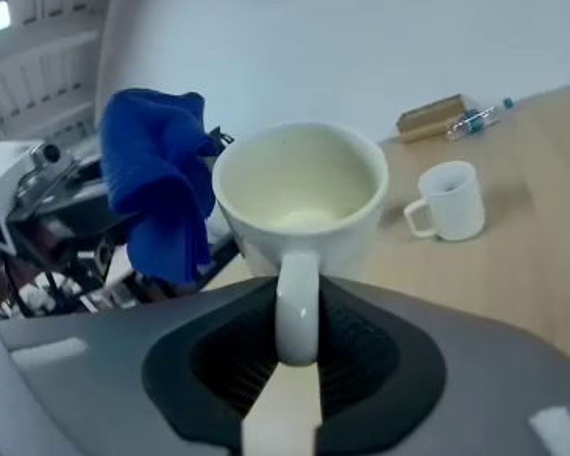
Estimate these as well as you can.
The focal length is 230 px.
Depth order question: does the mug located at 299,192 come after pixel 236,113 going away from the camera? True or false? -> false
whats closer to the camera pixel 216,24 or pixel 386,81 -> pixel 386,81
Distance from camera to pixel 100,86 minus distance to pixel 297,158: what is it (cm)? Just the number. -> 225.2
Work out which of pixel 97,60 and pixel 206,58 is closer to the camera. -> pixel 206,58
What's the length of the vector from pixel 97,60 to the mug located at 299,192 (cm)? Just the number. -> 350.1
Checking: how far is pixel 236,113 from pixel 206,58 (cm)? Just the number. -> 36.9
